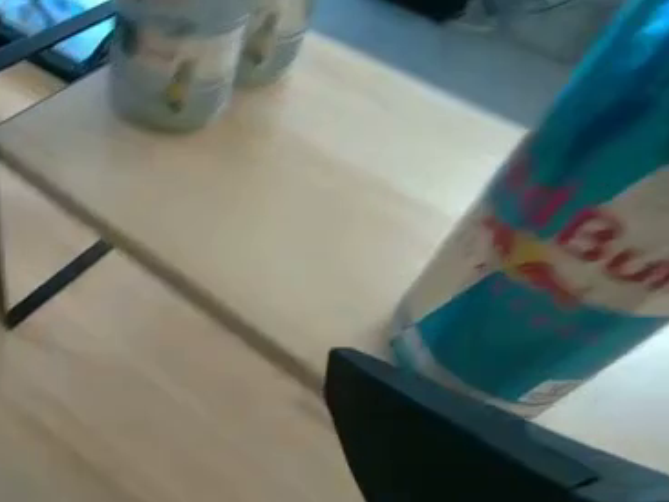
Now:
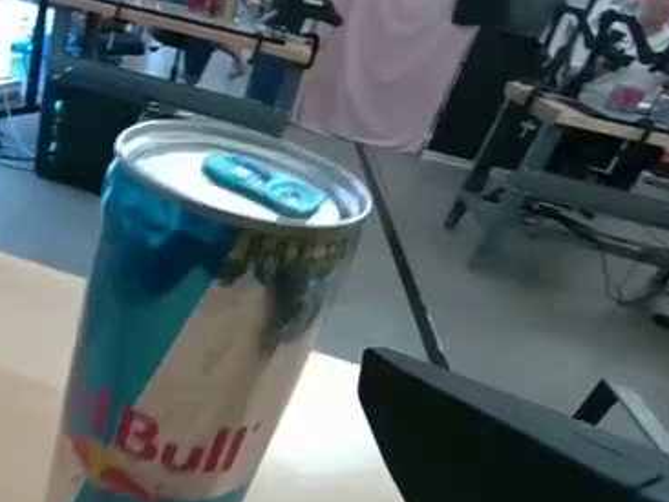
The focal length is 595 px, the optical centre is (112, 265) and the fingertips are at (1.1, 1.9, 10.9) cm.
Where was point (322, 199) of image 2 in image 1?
out of view
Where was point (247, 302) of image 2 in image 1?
out of view
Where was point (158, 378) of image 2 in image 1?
[641, 185]
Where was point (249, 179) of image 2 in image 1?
out of view
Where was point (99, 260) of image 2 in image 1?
[601, 63]
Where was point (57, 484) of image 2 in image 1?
[445, 269]
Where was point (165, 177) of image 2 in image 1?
out of view
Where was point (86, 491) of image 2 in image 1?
[491, 280]
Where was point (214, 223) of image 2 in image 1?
out of view
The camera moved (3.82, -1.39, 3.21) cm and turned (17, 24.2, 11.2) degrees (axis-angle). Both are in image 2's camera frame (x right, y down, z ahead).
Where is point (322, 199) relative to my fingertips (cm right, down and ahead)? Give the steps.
In image 1: out of view, so can't triangulate
Depth ≈ 11.3 cm
Right of the camera = (x − centre x) × depth ÷ focal length = (322 − 112) × 11.3 ÷ 595 = 4.0 cm
Down from the camera = (y − centre y) × depth ÷ focal length = (199 − 265) × 11.3 ÷ 595 = -1.3 cm
Offset = (right, down, depth) − fingertips = (4.0, -1.3, 11.3) − (1.1, 1.9, 10.9) = (2.9, -3.2, 0.4) cm
Would the fingertips close on that exact spot? no
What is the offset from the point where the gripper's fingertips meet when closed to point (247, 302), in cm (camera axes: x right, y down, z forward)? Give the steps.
In image 1: out of view, so can't triangulate
Depth ≈ 11.0 cm
Right of the camera = (x − centre x) × depth ÷ focal length = (247 − 112) × 11.0 ÷ 595 = 2.5 cm
Down from the camera = (y − centre y) × depth ÷ focal length = (302 − 265) × 11.0 ÷ 595 = 0.7 cm
Offset = (right, down, depth) − fingertips = (2.5, 0.7, 11.0) − (1.1, 1.9, 10.9) = (1.4, -1.2, 0.1) cm
Would the fingertips close on that exact spot? maybe
